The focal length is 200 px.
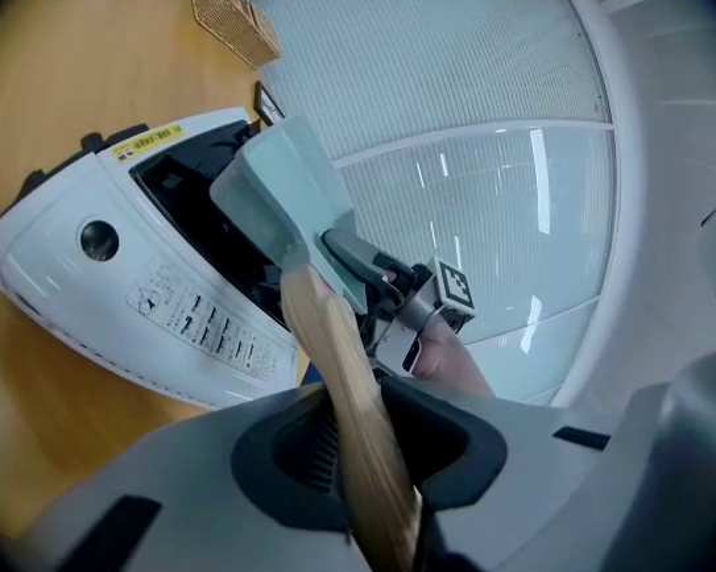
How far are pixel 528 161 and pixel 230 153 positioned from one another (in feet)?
3.368

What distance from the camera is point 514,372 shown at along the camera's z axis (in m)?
1.153

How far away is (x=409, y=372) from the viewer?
0.165m

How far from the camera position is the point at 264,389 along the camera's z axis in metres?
0.156

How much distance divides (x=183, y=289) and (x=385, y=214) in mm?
744

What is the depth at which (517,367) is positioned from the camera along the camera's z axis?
1.125 meters

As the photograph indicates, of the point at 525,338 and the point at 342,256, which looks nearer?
the point at 342,256

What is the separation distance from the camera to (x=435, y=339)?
0.618 feet

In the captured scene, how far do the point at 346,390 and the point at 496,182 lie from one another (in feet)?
3.073

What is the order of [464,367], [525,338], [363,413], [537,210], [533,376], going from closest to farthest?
[363,413] → [464,367] → [537,210] → [525,338] → [533,376]

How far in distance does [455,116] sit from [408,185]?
1.077 feet

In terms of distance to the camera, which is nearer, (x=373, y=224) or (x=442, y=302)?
(x=442, y=302)

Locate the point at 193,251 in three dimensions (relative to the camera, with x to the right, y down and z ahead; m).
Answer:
(-0.119, -0.025, 0.119)

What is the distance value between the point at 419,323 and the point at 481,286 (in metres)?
0.875

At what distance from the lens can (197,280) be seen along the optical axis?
0.117 m

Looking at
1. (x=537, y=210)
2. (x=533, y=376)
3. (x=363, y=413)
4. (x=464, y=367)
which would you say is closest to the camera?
(x=363, y=413)

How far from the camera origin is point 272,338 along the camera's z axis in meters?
0.185

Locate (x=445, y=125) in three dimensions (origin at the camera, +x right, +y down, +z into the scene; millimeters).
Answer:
(319, -591, 577)

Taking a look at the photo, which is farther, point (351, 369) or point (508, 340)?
point (508, 340)

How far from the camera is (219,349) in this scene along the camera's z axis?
121 mm

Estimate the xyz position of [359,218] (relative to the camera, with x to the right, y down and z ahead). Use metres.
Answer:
(0.005, -0.270, 0.763)

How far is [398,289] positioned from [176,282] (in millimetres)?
183

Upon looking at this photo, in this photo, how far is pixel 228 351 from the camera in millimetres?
129
